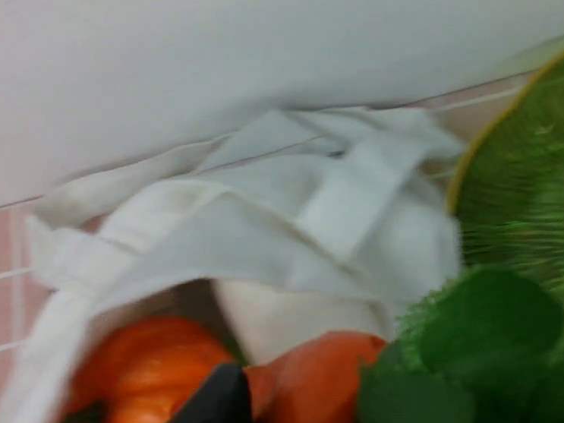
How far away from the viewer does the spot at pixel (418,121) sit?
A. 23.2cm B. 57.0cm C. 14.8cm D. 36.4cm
D.
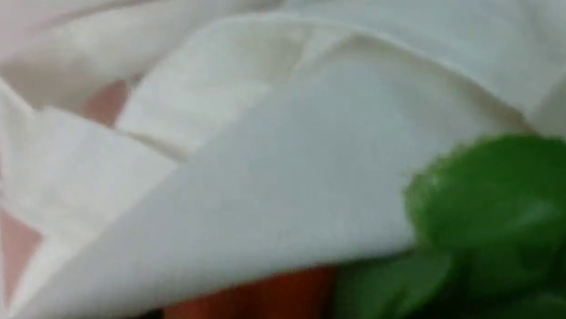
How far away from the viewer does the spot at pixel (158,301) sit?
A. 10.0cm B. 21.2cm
A.
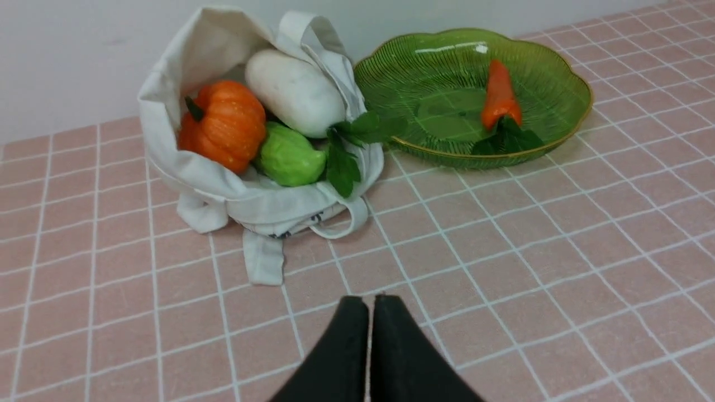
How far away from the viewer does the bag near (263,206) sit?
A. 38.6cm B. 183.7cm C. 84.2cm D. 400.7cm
A.
